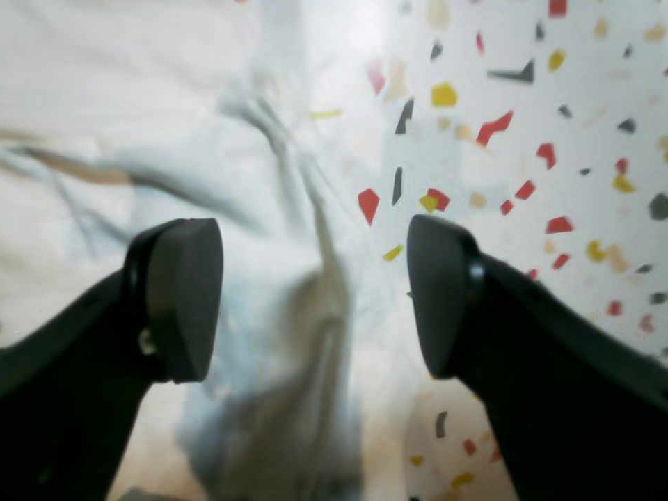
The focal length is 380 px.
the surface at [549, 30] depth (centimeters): 16.7
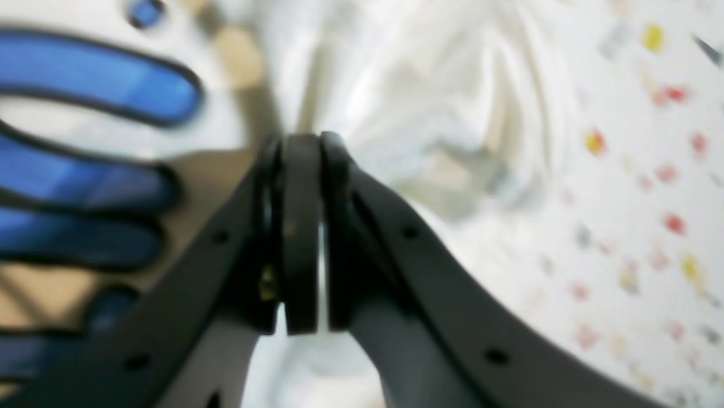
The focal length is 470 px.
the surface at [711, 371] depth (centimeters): 26.6
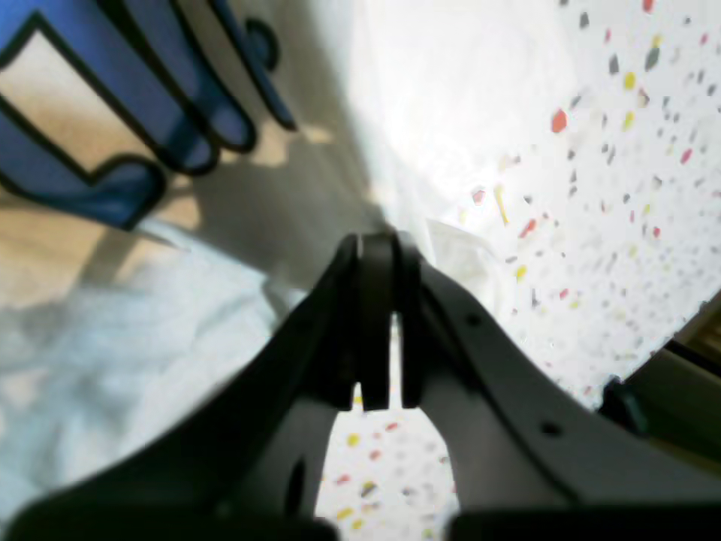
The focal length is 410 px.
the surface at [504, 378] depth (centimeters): 6.5
